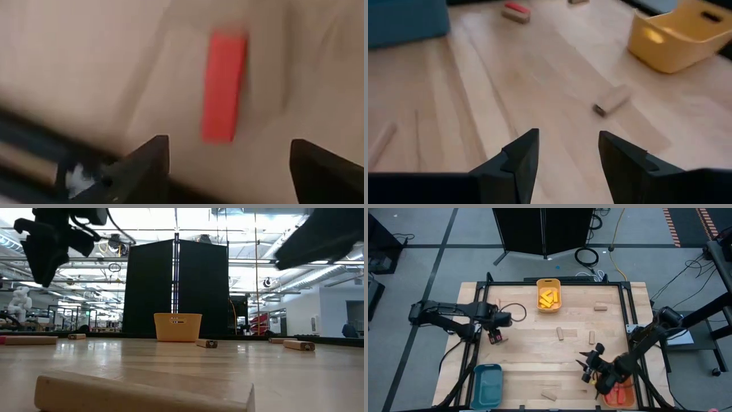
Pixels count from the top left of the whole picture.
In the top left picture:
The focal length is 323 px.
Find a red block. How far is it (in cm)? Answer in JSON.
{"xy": [223, 98], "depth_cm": 20.9}
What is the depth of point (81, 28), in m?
0.21
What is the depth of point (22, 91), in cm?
23.6
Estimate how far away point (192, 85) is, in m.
0.22
